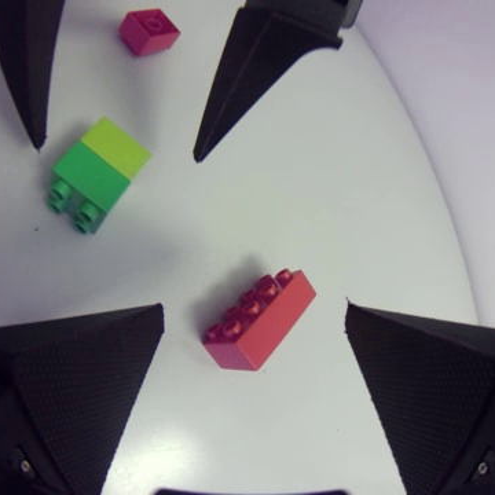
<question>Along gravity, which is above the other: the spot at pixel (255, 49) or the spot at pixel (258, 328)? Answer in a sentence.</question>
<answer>Of the spot at pixel (255, 49) and the spot at pixel (258, 328), the spot at pixel (255, 49) is higher.</answer>
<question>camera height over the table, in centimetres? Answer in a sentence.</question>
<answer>The camera is 15.1 cm above the table.</answer>
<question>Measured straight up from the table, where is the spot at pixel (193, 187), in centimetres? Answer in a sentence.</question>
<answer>Measured up from the table, the spot at pixel (193, 187) is at 0.0 cm.</answer>
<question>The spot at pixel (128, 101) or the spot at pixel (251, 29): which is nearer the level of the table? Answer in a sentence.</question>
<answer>Of the spot at pixel (128, 101) and the spot at pixel (251, 29), the spot at pixel (128, 101) is lower.</answer>
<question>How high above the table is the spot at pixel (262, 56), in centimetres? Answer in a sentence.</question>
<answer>Relative to the table, the height of the spot at pixel (262, 56) is 9.7 cm.</answer>
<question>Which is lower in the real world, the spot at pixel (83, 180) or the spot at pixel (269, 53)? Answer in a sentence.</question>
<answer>The one that's lower is the spot at pixel (83, 180).</answer>
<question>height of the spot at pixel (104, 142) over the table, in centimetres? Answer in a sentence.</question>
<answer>The spot at pixel (104, 142) is 3.1 cm above the table.</answer>
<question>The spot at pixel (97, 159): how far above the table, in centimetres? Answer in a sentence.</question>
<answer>The spot at pixel (97, 159) is 3.1 cm above the table.</answer>
